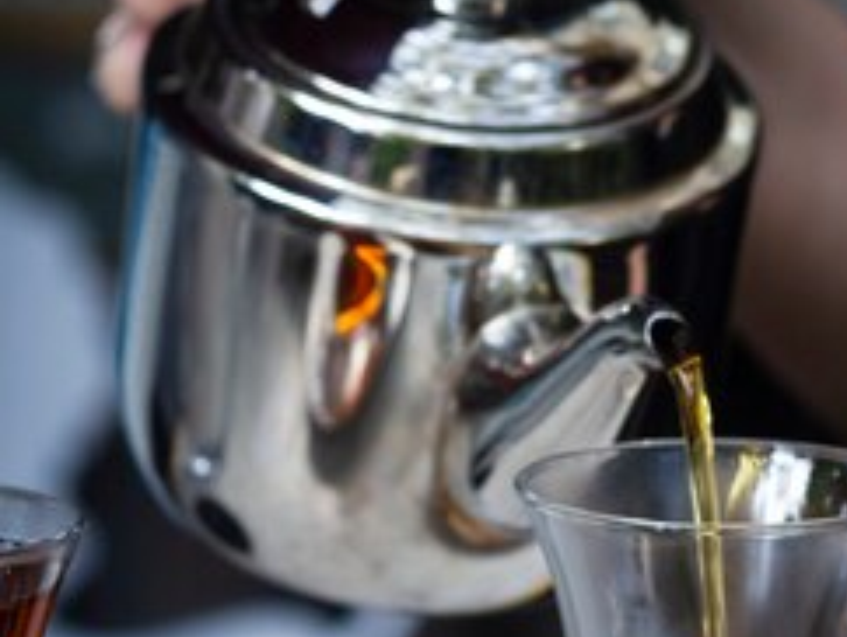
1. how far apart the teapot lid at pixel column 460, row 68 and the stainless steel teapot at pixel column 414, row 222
2.7 centimeters.
